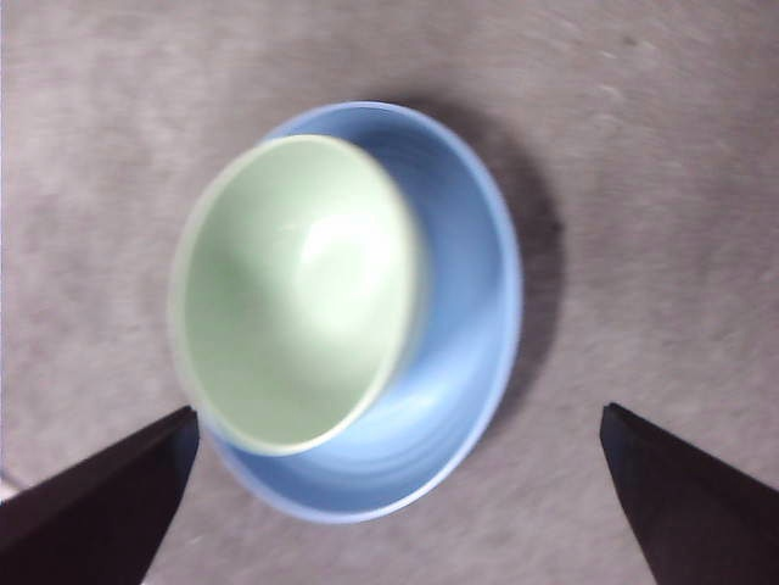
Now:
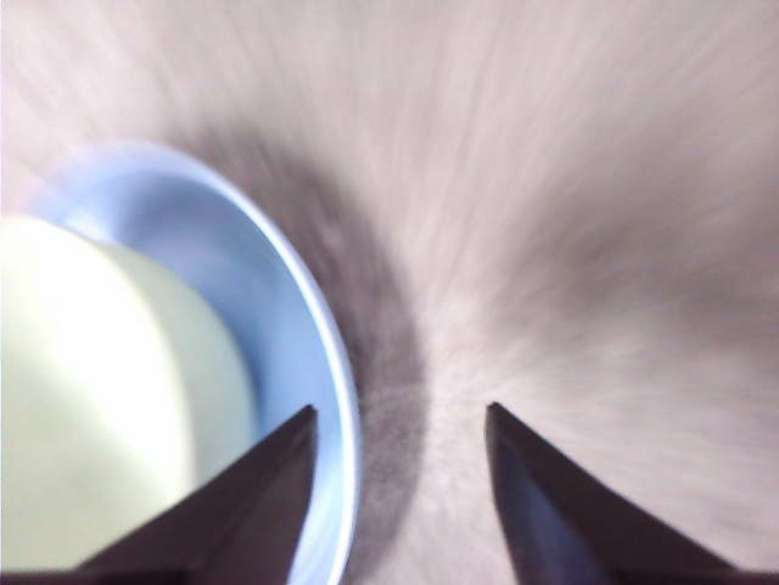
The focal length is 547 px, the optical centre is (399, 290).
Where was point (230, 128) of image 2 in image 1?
[242, 76]
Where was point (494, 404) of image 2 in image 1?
on the gripper
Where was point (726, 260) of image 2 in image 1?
[484, 83]
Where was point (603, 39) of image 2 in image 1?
out of view
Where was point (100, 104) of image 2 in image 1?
[164, 80]
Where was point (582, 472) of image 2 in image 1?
on the gripper
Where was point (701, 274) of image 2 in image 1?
[474, 93]
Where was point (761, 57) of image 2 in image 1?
out of view
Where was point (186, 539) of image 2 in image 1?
on the gripper
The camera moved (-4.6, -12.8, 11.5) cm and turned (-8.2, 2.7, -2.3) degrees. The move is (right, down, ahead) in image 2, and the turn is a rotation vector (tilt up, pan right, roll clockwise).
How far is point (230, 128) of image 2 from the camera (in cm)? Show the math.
Same point in image 1: (242, 76)
Lens distortion: small
Corrected for the turn = (242, 76) rotated by (8.2, -2.7, 2.3) degrees = (212, -32)
Shift in y = -32 - 128 = -160 px
Pixels from centre = -32 - 290 = -322 px
Depth = (focal length · move down - pixels from centre · move ahead) / shift = (547 · (-12.8) - (-322) · 11.5) / (-160) = (-7001.6 - (-3703)) / (-160) = -3298.6 / (-160) = 20.6 cm
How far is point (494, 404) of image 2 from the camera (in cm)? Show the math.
Same point in image 1: it moves with the camera, so can't triangulate
Estimated depth ≈ 12.1 cm
